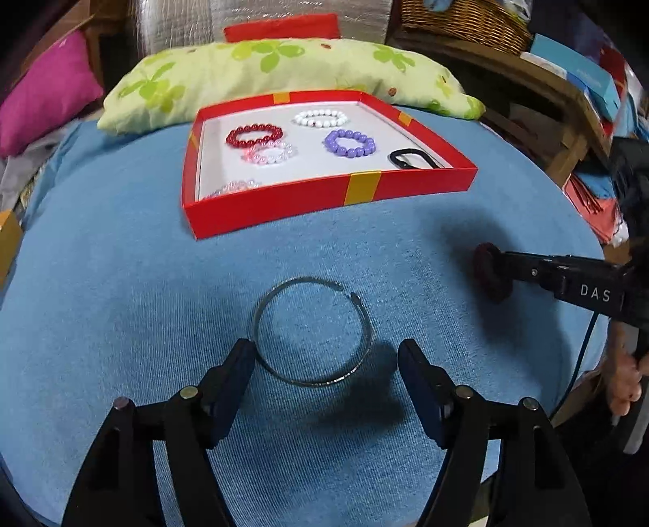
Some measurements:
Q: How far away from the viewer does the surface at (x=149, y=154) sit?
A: 9.6 in
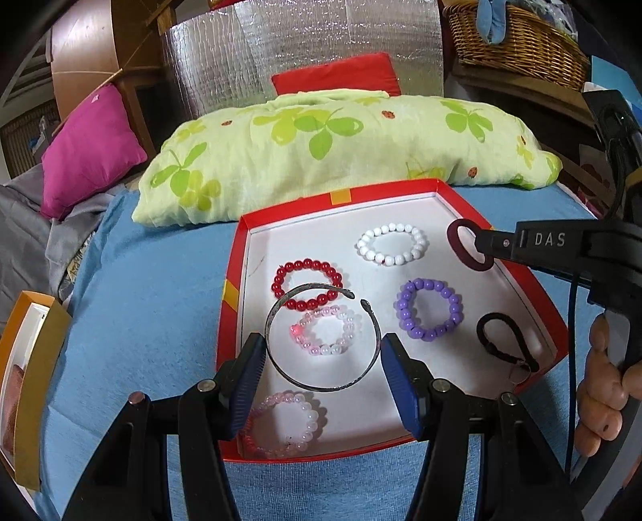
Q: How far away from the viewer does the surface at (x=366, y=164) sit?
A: 11.6 in
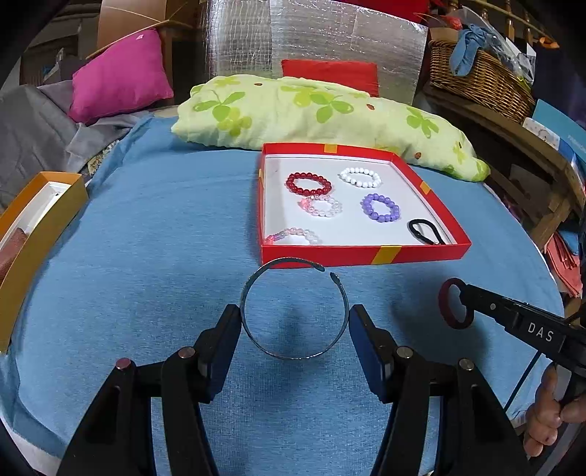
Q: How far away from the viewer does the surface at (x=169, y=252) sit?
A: 8.8 in
